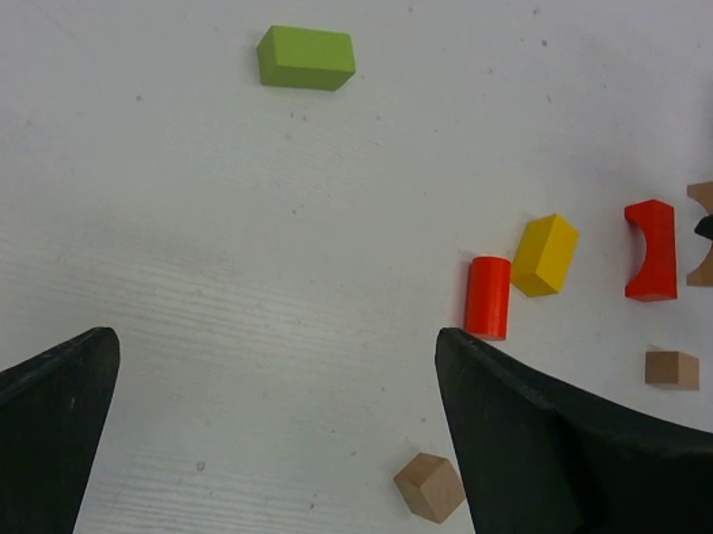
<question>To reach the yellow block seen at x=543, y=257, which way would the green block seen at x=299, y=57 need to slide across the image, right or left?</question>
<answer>right</answer>
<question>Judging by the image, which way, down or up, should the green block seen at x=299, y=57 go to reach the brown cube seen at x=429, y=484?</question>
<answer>down</answer>
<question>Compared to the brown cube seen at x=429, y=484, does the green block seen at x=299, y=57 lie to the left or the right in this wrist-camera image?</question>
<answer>left</answer>
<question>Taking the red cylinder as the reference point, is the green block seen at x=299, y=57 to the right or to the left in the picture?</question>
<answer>left</answer>
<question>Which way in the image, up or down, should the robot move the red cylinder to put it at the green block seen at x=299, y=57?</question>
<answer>up</answer>
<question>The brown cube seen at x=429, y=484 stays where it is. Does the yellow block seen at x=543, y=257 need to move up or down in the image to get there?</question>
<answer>down</answer>
